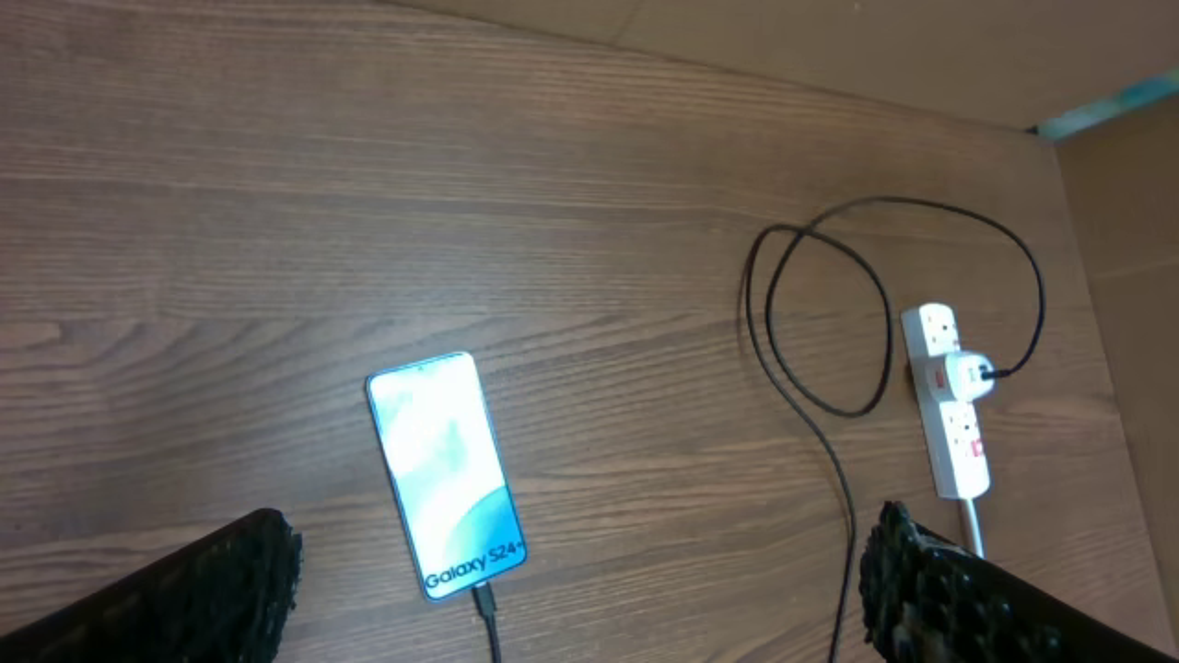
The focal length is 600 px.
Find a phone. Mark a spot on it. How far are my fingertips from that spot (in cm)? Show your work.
Where the fingertips would meet: pixel (585, 544), depth: about 9.5 cm
Phone: pixel (431, 415), depth: about 41.8 cm
Forward = object depth - fingertip depth = 41.8 - 9.5 = 32.3 cm
Right of the fingertips: about -11.0 cm
Down from the fingertips: about 2.4 cm
Distance = sqrt(forward^2 + right^2 + down^2) = sqrt(32.3^2 + (-11.0)^2 + 2.4^2) = 34.2 cm
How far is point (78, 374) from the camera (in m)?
0.34
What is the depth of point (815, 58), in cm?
61.6
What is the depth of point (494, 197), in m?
0.48
